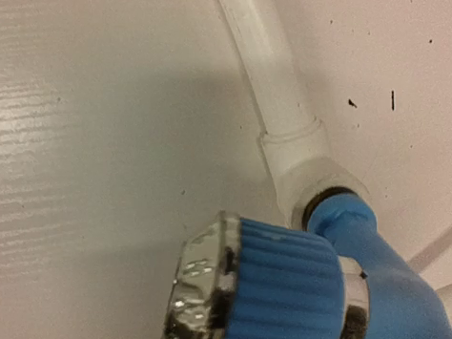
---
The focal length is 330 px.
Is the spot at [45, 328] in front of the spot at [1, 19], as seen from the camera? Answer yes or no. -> No
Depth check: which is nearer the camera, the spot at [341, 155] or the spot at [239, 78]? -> The closer one is the spot at [239, 78].
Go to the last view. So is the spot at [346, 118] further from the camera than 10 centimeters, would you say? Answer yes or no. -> Yes
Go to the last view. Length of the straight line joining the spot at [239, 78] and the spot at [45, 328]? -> Just about 16.9 centimeters.
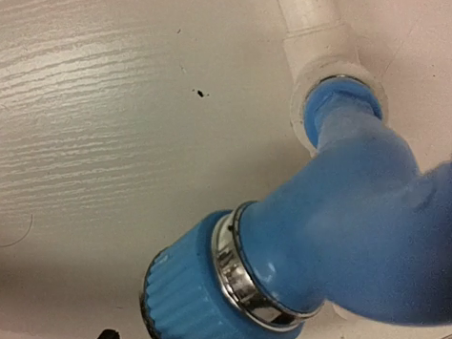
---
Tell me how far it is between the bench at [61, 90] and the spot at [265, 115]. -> Looks like 10.5 centimeters.
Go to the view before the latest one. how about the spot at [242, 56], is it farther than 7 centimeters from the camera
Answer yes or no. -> Yes
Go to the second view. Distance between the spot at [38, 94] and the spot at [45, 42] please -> Roughly 2.7 centimeters in a straight line.
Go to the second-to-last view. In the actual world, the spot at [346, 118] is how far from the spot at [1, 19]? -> 19.9 centimeters or so.
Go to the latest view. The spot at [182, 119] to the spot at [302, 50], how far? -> I'd say 6.7 centimeters.
